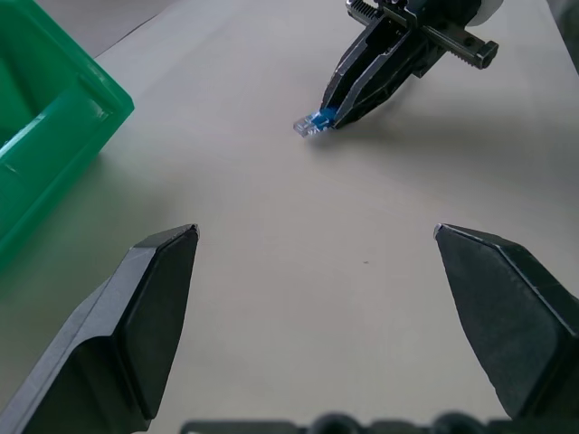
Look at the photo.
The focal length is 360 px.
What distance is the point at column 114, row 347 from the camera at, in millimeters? About 59 mm.
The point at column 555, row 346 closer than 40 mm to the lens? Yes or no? No.
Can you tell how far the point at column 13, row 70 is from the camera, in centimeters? About 17.8 cm.
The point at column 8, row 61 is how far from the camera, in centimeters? About 17.5 cm.
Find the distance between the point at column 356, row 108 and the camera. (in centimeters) About 23.6 cm.
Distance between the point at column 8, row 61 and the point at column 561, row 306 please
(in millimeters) About 238 mm.
